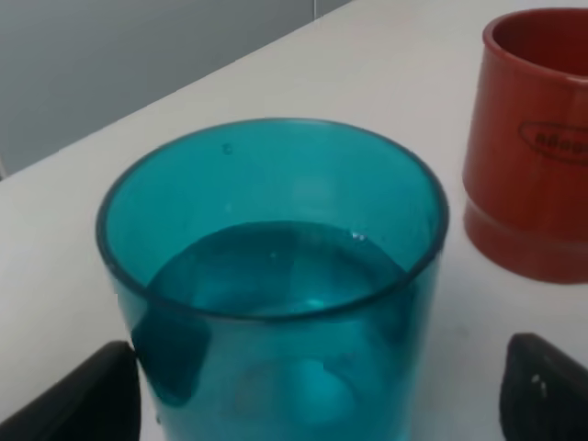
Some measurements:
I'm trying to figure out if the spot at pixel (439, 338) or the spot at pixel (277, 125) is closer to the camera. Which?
the spot at pixel (277, 125)
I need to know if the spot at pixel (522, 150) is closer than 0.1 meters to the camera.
no
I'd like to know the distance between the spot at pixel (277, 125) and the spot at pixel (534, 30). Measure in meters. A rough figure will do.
0.16 meters
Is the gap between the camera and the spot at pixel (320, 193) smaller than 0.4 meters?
yes
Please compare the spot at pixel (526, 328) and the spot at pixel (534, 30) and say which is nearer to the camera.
the spot at pixel (526, 328)
